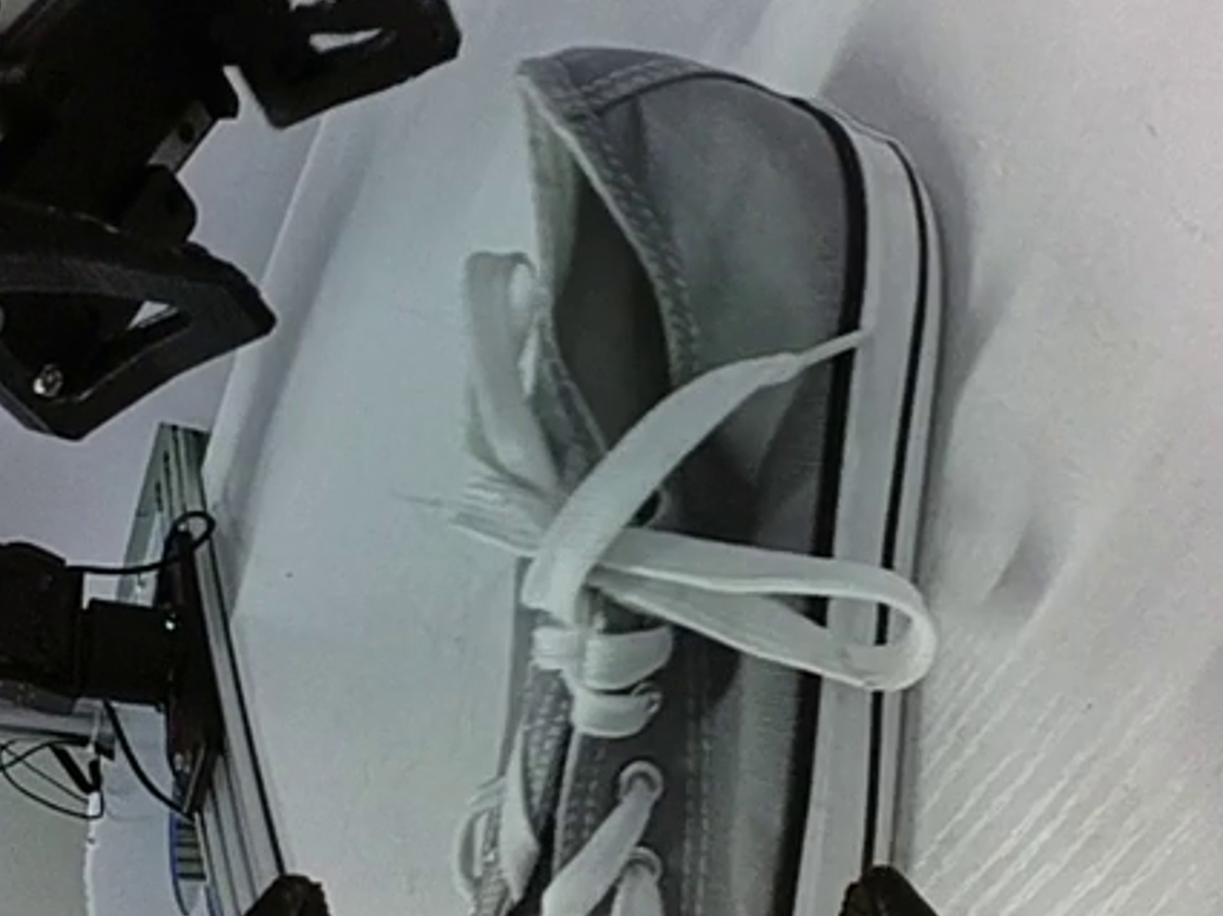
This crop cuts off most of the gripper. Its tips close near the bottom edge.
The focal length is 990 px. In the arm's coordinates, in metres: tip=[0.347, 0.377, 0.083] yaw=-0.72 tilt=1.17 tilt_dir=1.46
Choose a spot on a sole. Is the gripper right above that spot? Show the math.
Sole: pixel (848, 839)
Spot straight below the gripper: (1034, 845)
Error right in the image ≈ -0.027 m
Error up in the image ≈ 0.005 m
Image right, in the arm's axes = (cos(yaw), sin(yaw)) = (cos(-0.72), sin(-0.72)) = (0.752, -0.659)
Image up, in the arm's axes = (-sin(yaw), cos(yaw)) = (0.659, 0.752)
Move = error right × image right + error up × image up = -0.027 × (0.752, -0.659) + 0.005 × (0.659, 0.752) = (-0.017, 0.022) m
New position = tip + move = (0.347, 0.377) + (-0.017, 0.022) = (0.330, 0.399) m
Length of the move = √((-0.017)² + 0.022²) = 0.028 m
Lined up (within 0.02 m)? 0.028 ≥ 0.02, so no
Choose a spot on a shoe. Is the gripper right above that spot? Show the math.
Shoe: pixel (744, 509)
Spot straight below the gripper: (1034, 845)
Error right in the image ≈ -0.027 m
Error up in the image ≈ 0.060 m
Image right, in the arm's axes = (cos(yaw), sin(yaw)) = (cos(-0.72), sin(-0.72)) = (0.752, -0.659)
Image up, in the arm's axes = (-sin(yaw), cos(yaw)) = (0.659, 0.752)
Move = error right × image right + error up × image up = -0.027 × (0.752, -0.659) + 0.060 × (0.659, 0.752) = (0.019, 0.063) m
New position = tip + move = (0.347, 0.377) + (0.019, 0.063) = (0.366, 0.440) m
Length of the move = √(0.019² + 0.063²) = 0.066 m
Lined up (within 0.02 m)? 0.066 ≥ 0.02, so no
